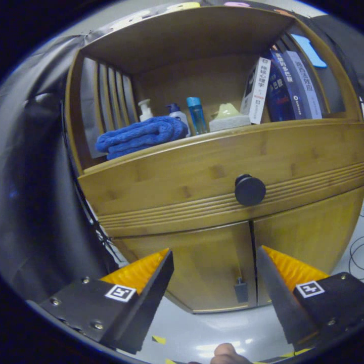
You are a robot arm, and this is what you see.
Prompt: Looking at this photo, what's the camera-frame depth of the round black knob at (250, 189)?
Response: 18.8 centimetres

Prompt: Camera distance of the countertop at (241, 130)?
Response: 19.9 centimetres

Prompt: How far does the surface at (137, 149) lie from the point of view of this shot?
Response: 29.7 centimetres

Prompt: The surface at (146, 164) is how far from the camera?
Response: 22.3 centimetres

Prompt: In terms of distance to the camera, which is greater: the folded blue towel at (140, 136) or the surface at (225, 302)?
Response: The surface at (225, 302)

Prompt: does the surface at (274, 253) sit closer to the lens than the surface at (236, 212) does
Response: Yes

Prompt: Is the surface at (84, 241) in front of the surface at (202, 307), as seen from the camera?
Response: No

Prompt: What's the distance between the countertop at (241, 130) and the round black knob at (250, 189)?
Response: 9.1 centimetres

